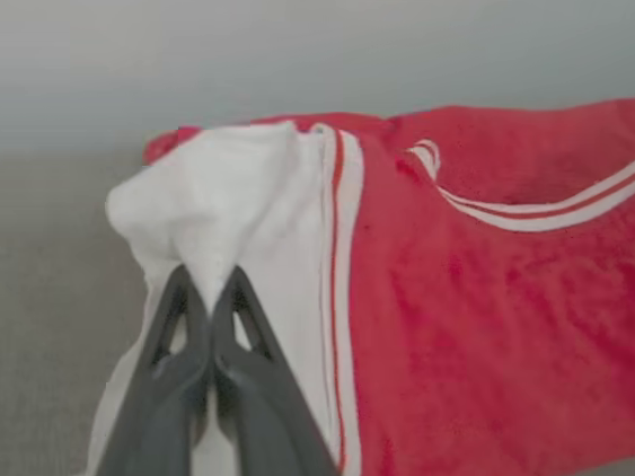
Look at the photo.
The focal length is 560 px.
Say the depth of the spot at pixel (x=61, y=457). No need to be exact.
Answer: 9 inches
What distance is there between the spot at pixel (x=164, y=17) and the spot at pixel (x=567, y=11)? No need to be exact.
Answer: 12 inches
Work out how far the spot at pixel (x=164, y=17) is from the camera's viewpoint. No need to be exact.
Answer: 14 inches
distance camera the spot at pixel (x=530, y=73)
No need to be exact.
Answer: 20 inches
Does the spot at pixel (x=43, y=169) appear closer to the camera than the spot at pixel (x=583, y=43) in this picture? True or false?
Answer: true
